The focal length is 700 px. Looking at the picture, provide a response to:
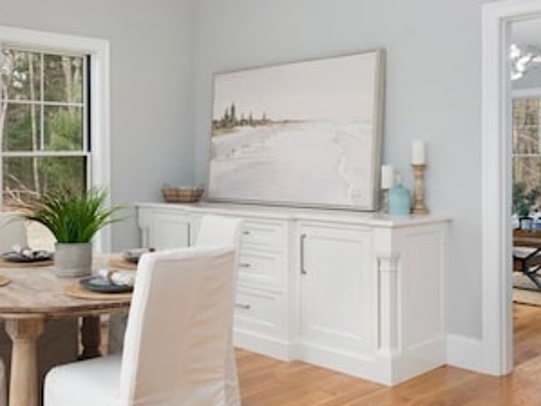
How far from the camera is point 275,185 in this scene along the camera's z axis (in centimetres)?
521

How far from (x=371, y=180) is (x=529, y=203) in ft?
11.3

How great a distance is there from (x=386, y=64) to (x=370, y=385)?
2016 mm

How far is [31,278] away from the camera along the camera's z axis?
119 inches

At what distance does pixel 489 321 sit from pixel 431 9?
1.90 meters

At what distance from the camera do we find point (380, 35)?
4.70 meters

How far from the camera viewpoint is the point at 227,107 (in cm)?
559

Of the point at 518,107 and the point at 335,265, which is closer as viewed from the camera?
the point at 335,265

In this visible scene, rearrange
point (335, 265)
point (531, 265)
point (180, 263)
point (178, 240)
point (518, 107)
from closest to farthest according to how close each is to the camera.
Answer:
point (180, 263)
point (335, 265)
point (178, 240)
point (531, 265)
point (518, 107)

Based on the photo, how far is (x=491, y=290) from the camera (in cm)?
430

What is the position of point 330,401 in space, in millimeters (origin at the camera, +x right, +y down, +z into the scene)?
(297, 1023, 3802)

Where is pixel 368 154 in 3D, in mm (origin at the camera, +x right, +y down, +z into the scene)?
(627, -320, 4690)

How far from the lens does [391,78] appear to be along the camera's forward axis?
4.66 m

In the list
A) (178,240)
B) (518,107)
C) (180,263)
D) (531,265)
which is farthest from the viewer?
(518,107)

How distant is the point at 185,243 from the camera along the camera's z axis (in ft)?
16.9

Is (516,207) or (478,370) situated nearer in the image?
(478,370)

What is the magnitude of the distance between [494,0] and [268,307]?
2.30 m

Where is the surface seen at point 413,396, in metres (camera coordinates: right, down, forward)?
(0.74, 1.01, 3.93)

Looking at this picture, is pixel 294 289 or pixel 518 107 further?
pixel 518 107

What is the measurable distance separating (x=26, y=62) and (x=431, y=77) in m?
2.80

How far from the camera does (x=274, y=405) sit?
3712mm

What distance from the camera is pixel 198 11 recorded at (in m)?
5.88

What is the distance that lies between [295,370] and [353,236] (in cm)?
87
